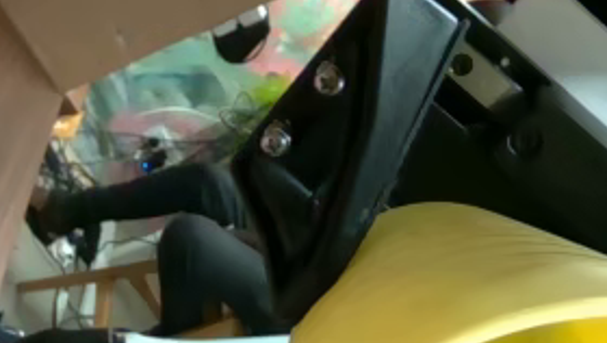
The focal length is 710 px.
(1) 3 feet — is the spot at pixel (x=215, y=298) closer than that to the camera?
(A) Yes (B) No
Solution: (B)
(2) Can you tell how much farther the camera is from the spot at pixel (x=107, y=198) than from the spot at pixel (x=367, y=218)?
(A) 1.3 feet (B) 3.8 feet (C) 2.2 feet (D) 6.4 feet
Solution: (D)
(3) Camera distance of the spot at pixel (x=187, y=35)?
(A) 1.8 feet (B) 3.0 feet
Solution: (B)
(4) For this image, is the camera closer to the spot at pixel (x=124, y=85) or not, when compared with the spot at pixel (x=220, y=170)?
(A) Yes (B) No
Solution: (B)
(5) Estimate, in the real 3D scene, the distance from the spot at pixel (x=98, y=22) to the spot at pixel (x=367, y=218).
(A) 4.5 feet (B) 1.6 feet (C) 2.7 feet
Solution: (C)
